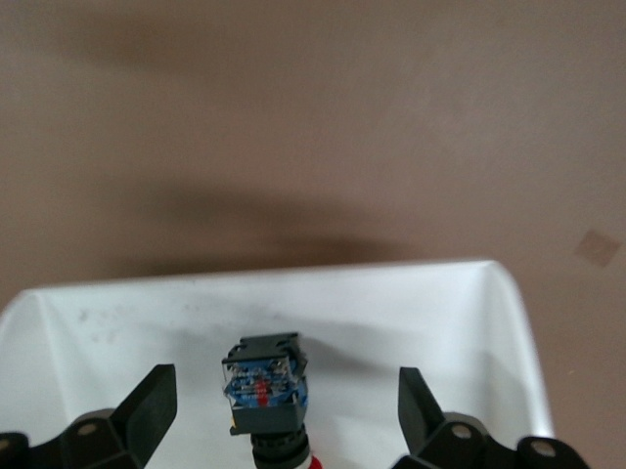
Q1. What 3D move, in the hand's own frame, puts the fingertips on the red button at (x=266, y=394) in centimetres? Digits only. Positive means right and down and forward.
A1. [-1.4, +2.4, +2.6]

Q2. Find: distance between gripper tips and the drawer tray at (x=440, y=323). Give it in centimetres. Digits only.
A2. 9.5

